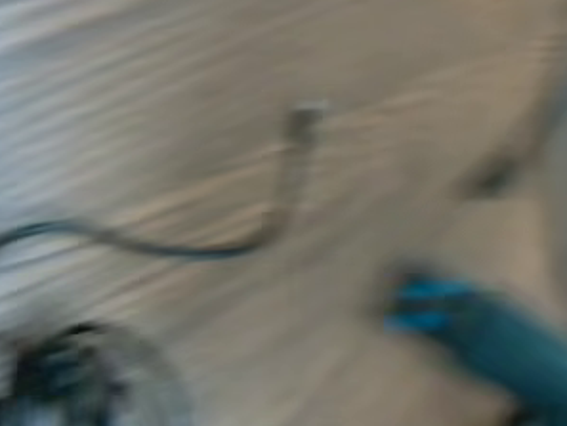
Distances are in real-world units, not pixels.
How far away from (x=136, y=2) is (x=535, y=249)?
1.641 feet

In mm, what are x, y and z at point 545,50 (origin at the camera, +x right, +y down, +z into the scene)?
(294, -184, 672)

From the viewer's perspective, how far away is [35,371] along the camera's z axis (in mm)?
324

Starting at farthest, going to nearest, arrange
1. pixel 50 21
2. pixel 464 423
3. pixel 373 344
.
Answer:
pixel 464 423
pixel 373 344
pixel 50 21

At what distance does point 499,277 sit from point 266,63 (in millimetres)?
346

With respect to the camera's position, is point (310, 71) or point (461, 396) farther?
point (461, 396)

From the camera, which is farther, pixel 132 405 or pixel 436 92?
pixel 436 92

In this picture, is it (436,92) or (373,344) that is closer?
(373,344)

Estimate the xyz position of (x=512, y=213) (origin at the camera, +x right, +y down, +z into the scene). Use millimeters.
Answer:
(244, -1, 633)

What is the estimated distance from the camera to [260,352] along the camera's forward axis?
0.415m

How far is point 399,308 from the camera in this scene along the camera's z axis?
49.4 cm

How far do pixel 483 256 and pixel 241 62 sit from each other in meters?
0.326

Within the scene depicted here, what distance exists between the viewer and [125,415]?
0.354 m

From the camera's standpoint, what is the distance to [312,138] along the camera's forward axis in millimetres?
444

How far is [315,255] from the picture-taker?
0.447 meters

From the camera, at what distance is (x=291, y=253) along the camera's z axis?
432 millimetres

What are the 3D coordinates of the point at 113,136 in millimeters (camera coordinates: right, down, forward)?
(-88, -40, 351)

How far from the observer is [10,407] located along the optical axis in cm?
31.7

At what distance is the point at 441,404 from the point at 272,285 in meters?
0.239

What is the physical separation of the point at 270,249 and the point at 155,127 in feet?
0.357

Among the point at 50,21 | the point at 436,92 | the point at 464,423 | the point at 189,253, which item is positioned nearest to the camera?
the point at 50,21

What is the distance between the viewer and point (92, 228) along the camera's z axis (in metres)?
0.344

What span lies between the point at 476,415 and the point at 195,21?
0.448 m
